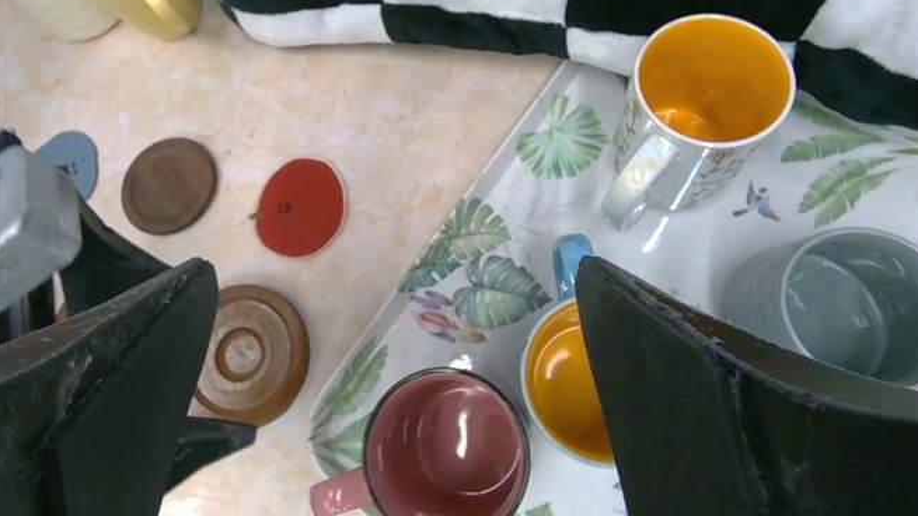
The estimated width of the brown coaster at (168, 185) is 0.089 m.
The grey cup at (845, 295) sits 0.395 m from the camera.
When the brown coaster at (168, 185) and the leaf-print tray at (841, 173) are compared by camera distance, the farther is the brown coaster.
